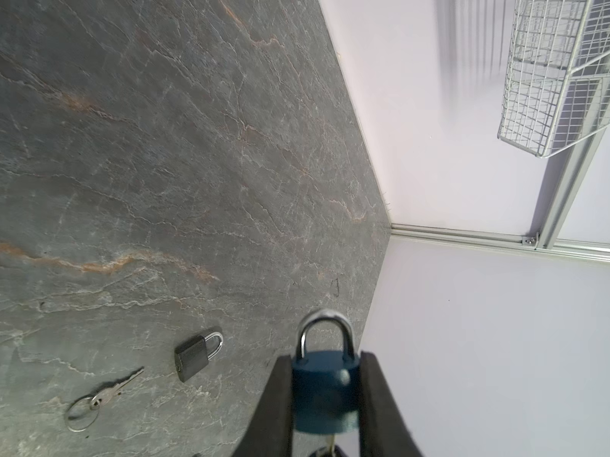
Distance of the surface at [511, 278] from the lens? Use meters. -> 0.642 m.
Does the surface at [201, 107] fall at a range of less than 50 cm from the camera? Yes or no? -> Yes.
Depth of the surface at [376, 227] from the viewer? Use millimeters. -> 697 mm.
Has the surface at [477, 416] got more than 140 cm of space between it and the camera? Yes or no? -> No.
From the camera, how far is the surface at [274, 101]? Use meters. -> 0.342 m.
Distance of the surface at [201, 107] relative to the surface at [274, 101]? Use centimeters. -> 11.1 cm.
